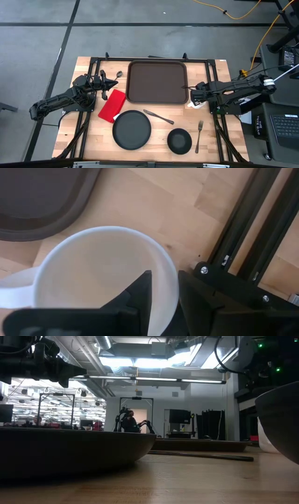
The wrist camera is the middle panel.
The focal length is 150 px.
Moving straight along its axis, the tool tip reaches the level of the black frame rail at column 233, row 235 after 0.09 metres.
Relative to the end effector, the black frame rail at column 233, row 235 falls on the right.
